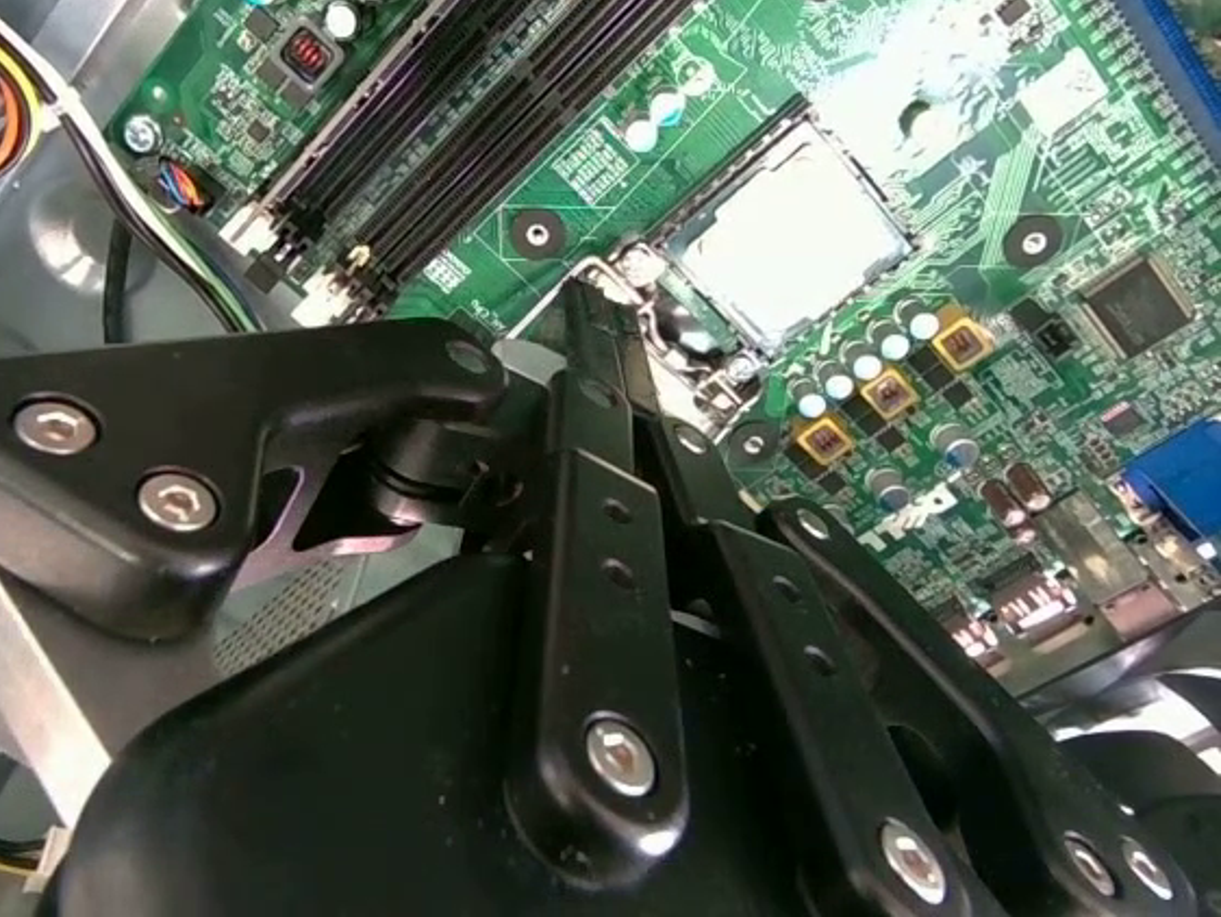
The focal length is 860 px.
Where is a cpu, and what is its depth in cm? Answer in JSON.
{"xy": [787, 224], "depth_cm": 17.9}
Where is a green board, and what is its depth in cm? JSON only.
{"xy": [507, 255], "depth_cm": 19.1}
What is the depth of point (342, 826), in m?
0.06
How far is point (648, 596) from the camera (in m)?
0.08
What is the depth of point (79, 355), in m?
0.08
